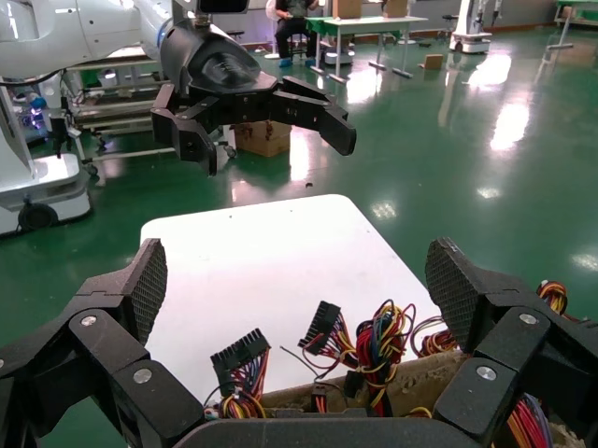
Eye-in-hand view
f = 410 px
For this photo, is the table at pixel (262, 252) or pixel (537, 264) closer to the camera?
From the camera's viewpoint, the closer of the table at pixel (262, 252) and pixel (537, 264) is the table at pixel (262, 252).
